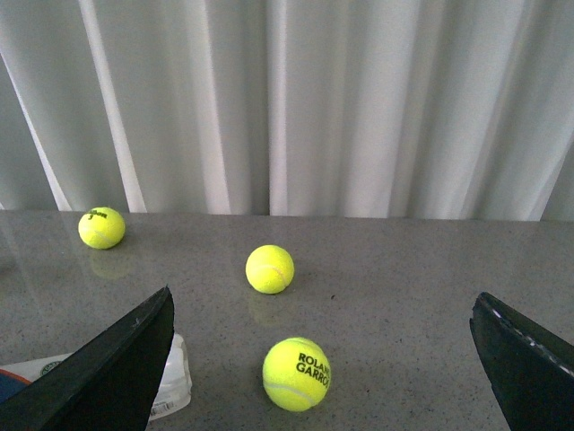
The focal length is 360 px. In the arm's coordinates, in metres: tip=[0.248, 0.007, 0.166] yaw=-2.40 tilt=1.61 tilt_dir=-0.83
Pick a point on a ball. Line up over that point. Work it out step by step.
Ball: pixel (296, 365)
Spot straight below the gripper: below the picture
Error right in the picture ≈ -0.006 m
Error up in the picture ≈ 0.155 m
Picture right, in the arm's axes = (cos(yaw), sin(yaw)) = (cos(-2.40), sin(-2.40)) = (-0.737, -0.675)
Picture up, in the arm's axes = (-sin(yaw), cos(yaw)) = (0.675, -0.737)
Move = error right * picture right + error up * picture up = -0.006 * (-0.737, -0.675) + 0.155 * (0.675, -0.737) = (0.109, -0.110) m
Goal = tip + move = (0.248, 0.007) + (0.109, -0.110) = (0.357, -0.103) m
Distance to move = sqrt(0.109^2 + (-0.110)^2) = 0.155 m
Lined up before the move (within 0.02 m)? 0.155 >= 0.02, so no
